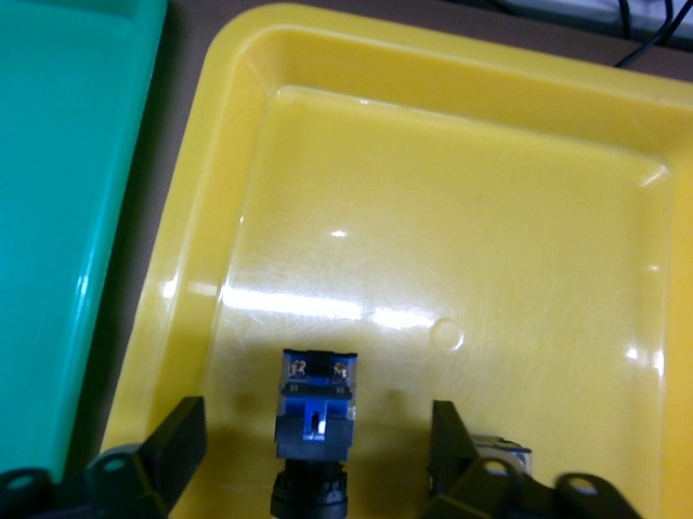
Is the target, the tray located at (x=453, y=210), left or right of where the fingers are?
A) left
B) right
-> B
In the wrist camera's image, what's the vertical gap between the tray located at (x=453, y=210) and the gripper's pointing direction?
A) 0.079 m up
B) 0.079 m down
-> A
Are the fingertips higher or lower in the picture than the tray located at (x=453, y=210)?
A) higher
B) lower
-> B
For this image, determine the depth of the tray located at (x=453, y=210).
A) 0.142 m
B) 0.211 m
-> B
